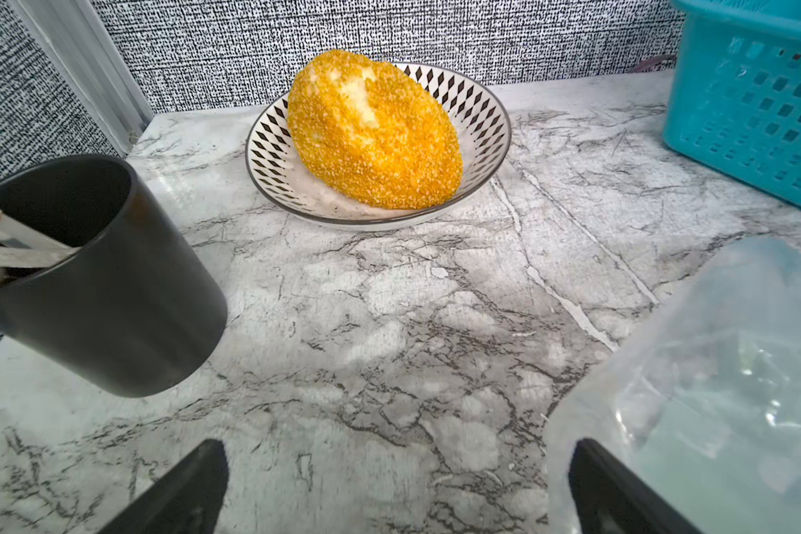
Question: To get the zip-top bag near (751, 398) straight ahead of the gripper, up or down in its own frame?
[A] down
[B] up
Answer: [A]

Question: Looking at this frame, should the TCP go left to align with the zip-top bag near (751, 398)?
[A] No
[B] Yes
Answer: [A]

